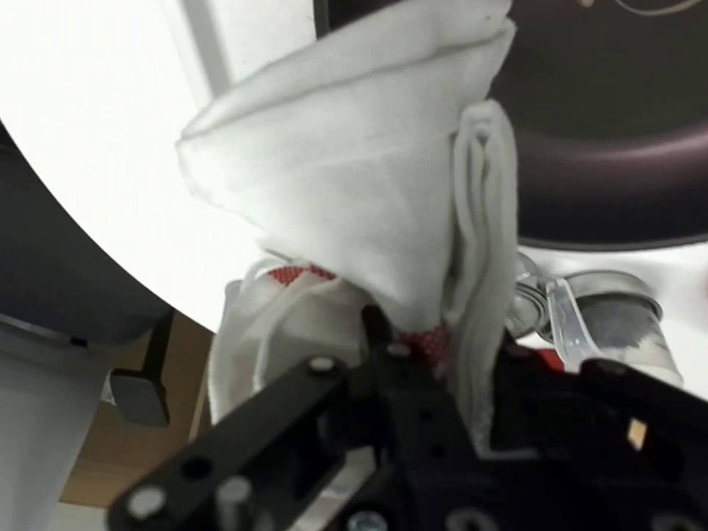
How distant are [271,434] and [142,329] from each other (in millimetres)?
1163

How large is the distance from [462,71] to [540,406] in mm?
84

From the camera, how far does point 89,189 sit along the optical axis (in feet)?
1.451

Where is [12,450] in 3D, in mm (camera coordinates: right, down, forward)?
(-733, 396, 1125)

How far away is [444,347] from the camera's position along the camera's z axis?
14.2cm

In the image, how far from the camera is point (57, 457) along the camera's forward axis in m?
1.182

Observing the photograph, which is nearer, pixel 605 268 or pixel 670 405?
pixel 670 405

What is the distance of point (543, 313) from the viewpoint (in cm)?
45.6

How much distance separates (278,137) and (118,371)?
1027 millimetres

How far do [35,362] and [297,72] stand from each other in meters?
1.294

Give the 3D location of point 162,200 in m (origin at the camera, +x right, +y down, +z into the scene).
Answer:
(-0.160, -0.055, 0.445)

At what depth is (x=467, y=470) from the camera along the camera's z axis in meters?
0.084

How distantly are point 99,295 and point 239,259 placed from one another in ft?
2.272

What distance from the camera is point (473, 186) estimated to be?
142 millimetres

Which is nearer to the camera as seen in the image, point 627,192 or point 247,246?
point 627,192

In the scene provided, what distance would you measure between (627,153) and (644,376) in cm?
25.2

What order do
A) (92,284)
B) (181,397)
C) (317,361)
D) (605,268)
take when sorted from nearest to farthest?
(317,361) → (605,268) → (92,284) → (181,397)

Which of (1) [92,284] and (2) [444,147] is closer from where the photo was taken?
(2) [444,147]

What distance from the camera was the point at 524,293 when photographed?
447 mm

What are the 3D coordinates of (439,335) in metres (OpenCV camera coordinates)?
(0.022, 0.018, 0.142)

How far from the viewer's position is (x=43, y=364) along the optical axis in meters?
1.200

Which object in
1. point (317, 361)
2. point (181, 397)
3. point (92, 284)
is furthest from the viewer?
point (181, 397)

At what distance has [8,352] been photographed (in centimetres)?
115.8
